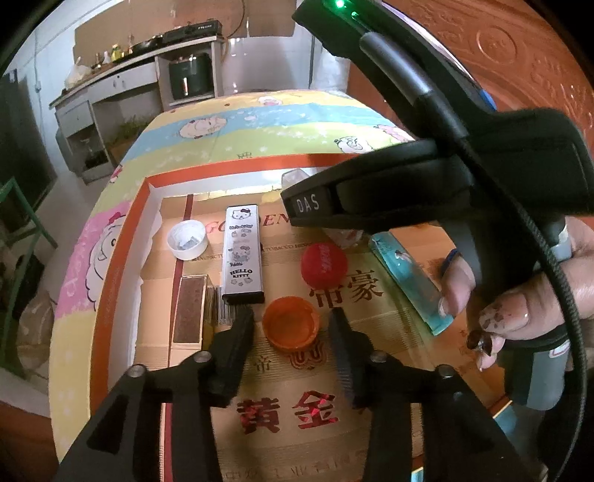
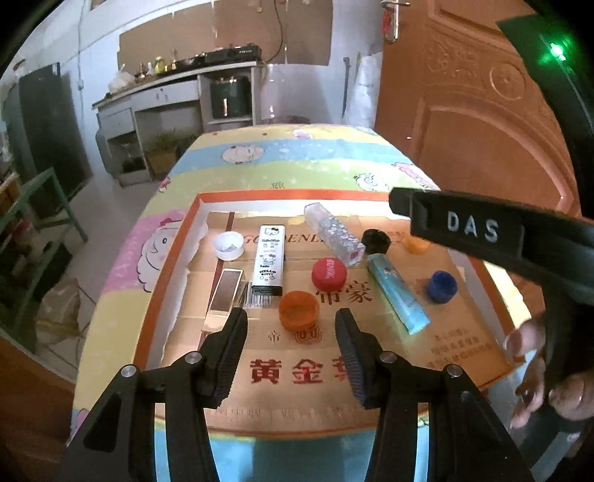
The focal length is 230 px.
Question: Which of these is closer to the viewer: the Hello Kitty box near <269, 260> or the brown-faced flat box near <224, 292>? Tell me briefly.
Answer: The brown-faced flat box is closer to the camera.

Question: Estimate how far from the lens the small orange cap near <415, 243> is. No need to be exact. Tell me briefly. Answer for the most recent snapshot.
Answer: I'd say 22 centimeters.

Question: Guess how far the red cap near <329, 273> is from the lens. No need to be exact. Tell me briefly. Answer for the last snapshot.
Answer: 19 centimeters from the camera.

